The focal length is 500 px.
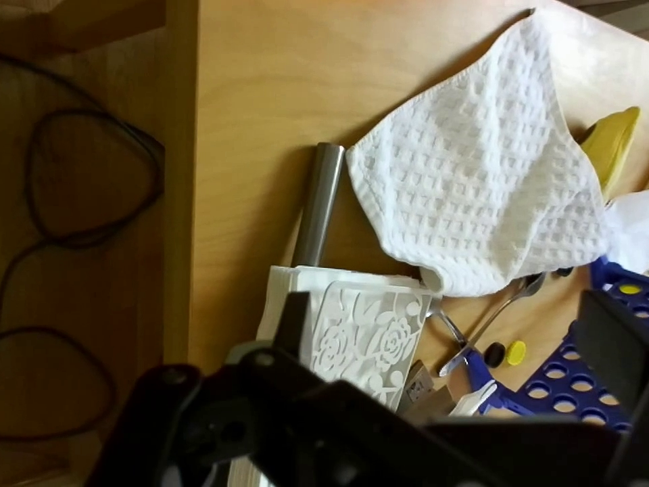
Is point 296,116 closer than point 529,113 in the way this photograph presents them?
Yes

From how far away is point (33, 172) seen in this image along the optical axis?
92.2 cm

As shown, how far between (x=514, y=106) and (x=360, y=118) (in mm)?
188

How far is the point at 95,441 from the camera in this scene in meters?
1.109

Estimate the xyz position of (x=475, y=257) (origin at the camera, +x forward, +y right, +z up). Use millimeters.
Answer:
(498, 155, -14)

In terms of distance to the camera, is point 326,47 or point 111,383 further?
point 111,383

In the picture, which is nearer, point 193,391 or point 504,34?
point 193,391

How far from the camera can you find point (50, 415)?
3.428ft

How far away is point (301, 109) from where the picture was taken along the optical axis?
364 mm

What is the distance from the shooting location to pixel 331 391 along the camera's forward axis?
0.314 feet

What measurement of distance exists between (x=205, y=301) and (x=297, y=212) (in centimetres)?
9.5

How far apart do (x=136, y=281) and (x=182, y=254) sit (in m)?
0.774

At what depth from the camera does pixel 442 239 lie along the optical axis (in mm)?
469

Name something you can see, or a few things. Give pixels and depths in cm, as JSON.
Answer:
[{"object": "white towel", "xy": [479, 162], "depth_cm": 46.4}, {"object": "white rose-patterned block", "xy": [368, 331], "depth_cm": 38.0}, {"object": "metal tube", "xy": [320, 203], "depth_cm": 37.0}]

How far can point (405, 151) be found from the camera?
42.3 cm

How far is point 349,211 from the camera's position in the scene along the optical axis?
0.407 metres

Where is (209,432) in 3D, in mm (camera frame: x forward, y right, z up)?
(113, -26, -42)

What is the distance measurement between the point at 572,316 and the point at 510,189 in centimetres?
27.8
